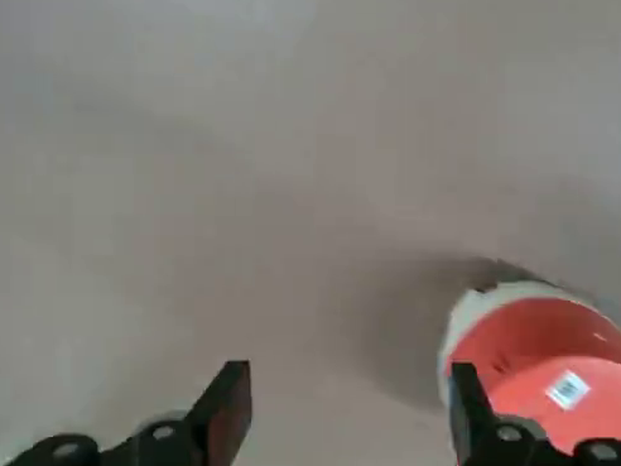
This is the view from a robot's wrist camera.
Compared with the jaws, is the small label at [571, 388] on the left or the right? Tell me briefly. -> Right for the small label at [571, 388].
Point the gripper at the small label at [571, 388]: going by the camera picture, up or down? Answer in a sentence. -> Move down in the image.
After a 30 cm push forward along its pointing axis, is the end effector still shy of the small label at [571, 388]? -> no
